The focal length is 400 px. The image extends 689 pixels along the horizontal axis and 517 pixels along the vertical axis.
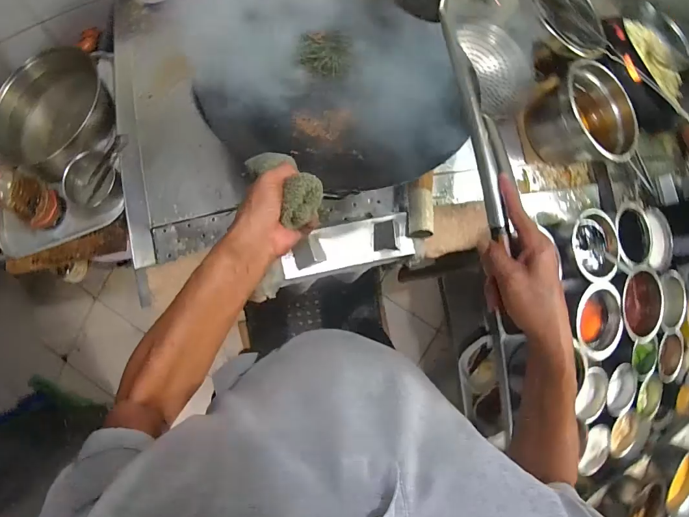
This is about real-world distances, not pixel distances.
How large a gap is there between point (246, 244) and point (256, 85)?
302 millimetres

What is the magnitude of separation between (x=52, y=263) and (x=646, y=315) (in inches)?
53.89

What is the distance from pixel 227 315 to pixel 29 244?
574 millimetres

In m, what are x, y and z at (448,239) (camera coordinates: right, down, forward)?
(0.205, -0.039, 0.766)

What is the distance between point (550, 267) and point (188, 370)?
1.272ft

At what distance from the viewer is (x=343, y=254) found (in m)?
0.729

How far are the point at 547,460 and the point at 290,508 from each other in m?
0.313

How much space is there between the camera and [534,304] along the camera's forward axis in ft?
1.117

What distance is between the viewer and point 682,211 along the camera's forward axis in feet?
2.963

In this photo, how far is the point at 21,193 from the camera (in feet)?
1.696

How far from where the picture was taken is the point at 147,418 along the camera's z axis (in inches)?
13.79

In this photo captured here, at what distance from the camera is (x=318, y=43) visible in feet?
2.057

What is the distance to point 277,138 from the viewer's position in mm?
585

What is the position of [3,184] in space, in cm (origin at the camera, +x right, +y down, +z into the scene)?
(-58.3, -14.0, 49.3)

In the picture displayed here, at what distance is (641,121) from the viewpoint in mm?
965

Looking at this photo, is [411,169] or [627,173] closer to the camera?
[411,169]

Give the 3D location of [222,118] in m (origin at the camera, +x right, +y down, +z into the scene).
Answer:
(-0.178, -0.211, 0.548)

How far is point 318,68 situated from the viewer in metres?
0.641

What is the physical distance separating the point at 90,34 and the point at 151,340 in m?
1.146
